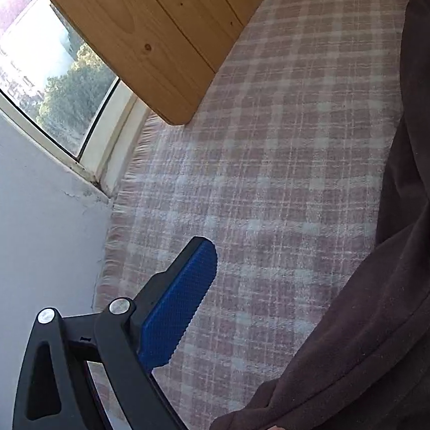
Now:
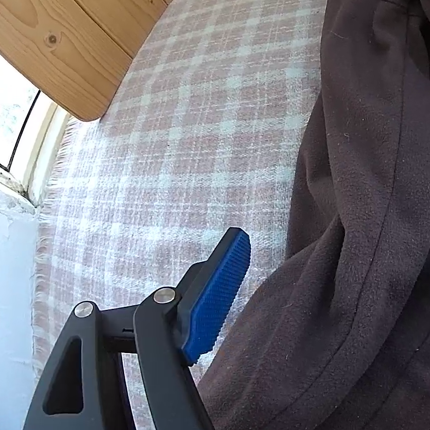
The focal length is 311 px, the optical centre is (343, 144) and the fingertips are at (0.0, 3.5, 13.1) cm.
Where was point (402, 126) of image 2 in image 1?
out of view
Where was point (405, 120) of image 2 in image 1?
out of view
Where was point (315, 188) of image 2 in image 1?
[403, 191]
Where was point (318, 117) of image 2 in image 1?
[400, 141]
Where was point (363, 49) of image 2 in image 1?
out of view
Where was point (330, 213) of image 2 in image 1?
[418, 208]
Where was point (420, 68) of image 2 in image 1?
out of view
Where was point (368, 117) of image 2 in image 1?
out of view
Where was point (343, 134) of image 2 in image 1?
[429, 154]
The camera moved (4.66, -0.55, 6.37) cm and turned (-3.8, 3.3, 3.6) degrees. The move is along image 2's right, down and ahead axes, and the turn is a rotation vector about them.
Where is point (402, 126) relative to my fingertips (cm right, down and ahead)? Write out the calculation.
In image 1: out of view, so can't triangulate
Estimated depth ~ 13.6 cm
Right of the camera = (x - centre x) * depth / focal length = (402 - 343) * 13.6 / 311 = 2.6 cm
Down from the camera = (y - centre y) * depth / focal length = (126 - 144) * 13.6 / 311 = -0.8 cm
Offset = (right, down, depth) - fingertips = (2.6, -0.8, 13.6) - (0.0, 3.5, 13.1) = (2.6, -4.3, 0.5) cm
Is that point where the fingertips would close? no
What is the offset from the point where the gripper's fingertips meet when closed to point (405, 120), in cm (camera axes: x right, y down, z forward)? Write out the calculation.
In image 1: out of view, so can't triangulate
Estimated depth ~ 13.8 cm
Right of the camera = (x - centre x) * depth / focal length = (405 - 343) * 13.8 / 311 = 2.8 cm
Down from the camera = (y - centre y) * depth / focal length = (120 - 144) * 13.8 / 311 = -1.1 cm
Offset = (right, down, depth) - fingertips = (2.8, -1.1, 13.8) - (0.0, 3.5, 13.1) = (2.8, -4.6, 0.7) cm
Is that point where the fingertips would close? no
